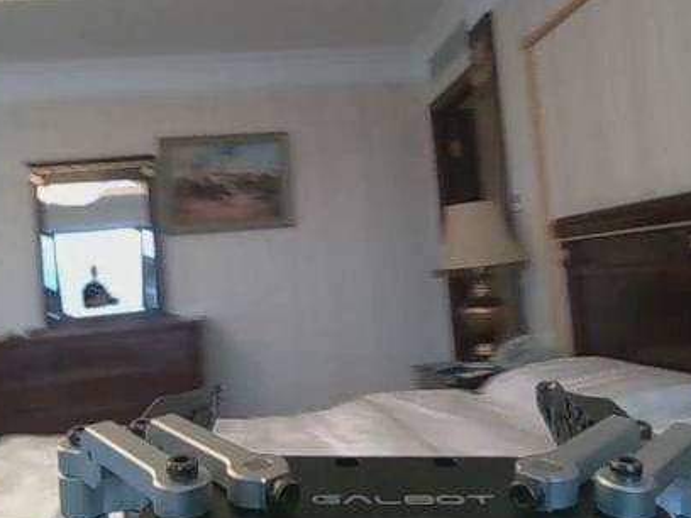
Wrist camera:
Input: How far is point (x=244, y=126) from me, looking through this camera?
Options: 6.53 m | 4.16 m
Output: 4.16 m
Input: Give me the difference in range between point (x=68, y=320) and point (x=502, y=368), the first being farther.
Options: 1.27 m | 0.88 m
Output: 1.27 m
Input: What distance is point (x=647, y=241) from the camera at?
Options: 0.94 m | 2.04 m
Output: 2.04 m
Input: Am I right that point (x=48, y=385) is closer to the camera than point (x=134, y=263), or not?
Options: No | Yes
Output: Yes
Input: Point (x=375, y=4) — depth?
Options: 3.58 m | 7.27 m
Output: 3.58 m
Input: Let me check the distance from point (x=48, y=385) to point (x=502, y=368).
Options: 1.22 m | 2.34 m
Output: 2.34 m
